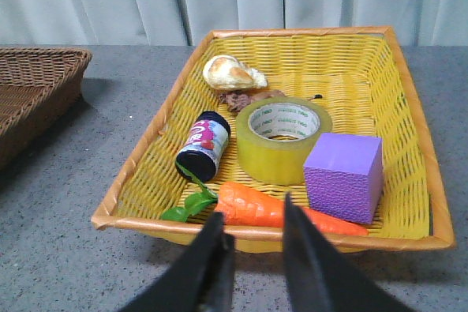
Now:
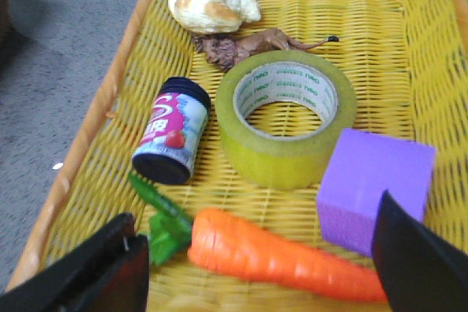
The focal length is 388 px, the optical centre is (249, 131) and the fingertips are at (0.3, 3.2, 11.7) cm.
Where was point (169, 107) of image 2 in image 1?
[203, 127]
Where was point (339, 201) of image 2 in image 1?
[318, 165]
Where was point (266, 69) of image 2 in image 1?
[270, 107]
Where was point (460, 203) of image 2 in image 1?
[403, 180]
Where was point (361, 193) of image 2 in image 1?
[332, 161]
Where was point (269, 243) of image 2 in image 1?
[271, 200]
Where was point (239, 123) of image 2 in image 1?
[251, 133]
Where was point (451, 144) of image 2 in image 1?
[398, 149]
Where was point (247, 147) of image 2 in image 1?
[257, 145]
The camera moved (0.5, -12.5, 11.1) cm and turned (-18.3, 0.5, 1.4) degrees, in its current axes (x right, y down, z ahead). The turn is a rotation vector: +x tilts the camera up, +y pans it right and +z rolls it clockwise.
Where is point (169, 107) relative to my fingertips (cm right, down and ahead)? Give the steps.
Match in image 1: (203, 127)
Lens distortion: small
Corrected for the turn = (203, 127) rotated by (18.3, -0.5, -1.4) degrees = (195, -1)
Disparity in y = -1 − 107 = -108 px
Pixels from centre = -1 − 131 = -132 px
Depth = (focal length × move down − pixels from centre × move ahead) / disparity = (388 × (-12.5) − (-132) × 11.1) / (-108) = (-4850 − (-1465.2)) / (-108) = -3384.8 / (-108) = 31.3 cm
Right of the camera = (x − centre x) × depth / focal length = (169 − 249) × 31.3 / 388 = -6.5 cm
Down from the camera = (y − centre y) × depth / focal length = (107 − 131) × 31.3 / 388 = -1.9 cm
From the fingertips = (right, down, depth) − fingertips = (-6.5, -1.9, 31.3) − (0.3, 3.2, 11.7) = (-6.8, -5.1, 19.6) cm
Between the fingers? no
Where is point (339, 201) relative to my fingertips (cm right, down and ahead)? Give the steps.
Match in image 1: (318, 165)
Lens distortion: small
Corrected for the turn = (318, 165) rotated by (18.3, -0.5, -1.4) degrees = (315, 38)
Disparity in y = 38 − 201 = -163 px
Pixels from centre = 38 − 131 = -93 px
Depth = (focal length × move down − pixels from centre × move ahead) / disparity = (388 × (-12.5) − (-93) × 11.1) / (-163) = (-4850 − (-1032.3)) / (-163) = -3817.7 / (-163) = 23.4 cm
Right of the camera = (x − centre x) × depth / focal length = (339 − 249) × 23.4 / 388 = 5.4 cm
Down from the camera = (y − centre y) × depth / focal length = (201 − 131) × 23.4 / 388 = 4.2 cm
From the fingertips = (right, down, depth) − fingertips = (5.4, 4.2, 23.4) − (0.3, 3.2, 11.7) = (5.1, 1.0, 11.7) cm
Between the fingers? no
